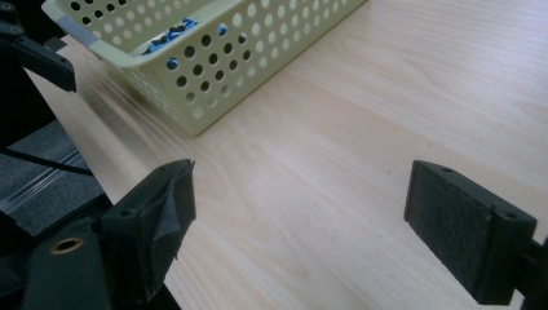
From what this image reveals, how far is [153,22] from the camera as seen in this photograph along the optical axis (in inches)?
13.74

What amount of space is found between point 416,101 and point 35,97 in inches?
63.84

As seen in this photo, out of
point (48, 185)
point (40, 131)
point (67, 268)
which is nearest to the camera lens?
point (67, 268)

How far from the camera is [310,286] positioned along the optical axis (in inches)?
6.15

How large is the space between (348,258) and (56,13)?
1.030 feet

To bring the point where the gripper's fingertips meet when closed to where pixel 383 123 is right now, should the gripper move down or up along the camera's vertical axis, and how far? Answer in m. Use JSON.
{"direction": "up", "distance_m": 0.031}

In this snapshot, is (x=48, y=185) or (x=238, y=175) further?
(x=48, y=185)

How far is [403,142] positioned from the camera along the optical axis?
7.85 inches

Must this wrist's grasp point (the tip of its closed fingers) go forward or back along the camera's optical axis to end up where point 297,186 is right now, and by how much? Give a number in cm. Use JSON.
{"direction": "forward", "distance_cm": 8.3}

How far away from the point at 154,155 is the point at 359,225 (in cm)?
17.4

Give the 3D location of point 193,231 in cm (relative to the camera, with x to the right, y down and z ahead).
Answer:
(-5.4, 5.2, 19.0)

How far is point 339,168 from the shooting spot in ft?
0.65

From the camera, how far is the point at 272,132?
0.750ft

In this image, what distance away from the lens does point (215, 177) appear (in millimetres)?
213

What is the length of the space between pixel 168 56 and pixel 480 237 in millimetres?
183

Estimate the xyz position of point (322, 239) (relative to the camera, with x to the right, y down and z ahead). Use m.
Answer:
(0.030, 0.051, 0.170)

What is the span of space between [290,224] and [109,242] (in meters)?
0.13

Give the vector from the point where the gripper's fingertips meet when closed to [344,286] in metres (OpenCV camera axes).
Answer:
(0.030, 0.065, 0.041)

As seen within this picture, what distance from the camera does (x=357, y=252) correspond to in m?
0.16

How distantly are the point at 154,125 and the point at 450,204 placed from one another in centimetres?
24.8

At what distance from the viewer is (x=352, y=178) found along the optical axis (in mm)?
190

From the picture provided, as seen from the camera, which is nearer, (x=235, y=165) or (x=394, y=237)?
(x=394, y=237)

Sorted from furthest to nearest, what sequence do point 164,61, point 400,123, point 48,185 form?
point 48,185 > point 400,123 > point 164,61

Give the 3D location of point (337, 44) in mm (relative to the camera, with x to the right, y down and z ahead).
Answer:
(65, -111, 281)

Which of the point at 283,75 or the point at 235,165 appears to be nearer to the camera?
the point at 235,165

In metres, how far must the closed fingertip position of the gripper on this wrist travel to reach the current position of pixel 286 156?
0.10

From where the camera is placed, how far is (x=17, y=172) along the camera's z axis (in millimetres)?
1254
